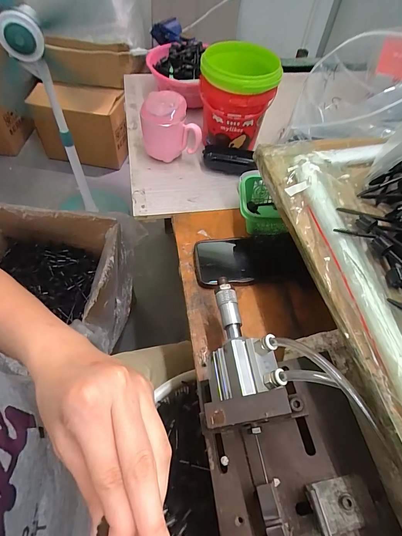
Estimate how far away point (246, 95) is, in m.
0.494
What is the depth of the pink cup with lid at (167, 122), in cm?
54.5
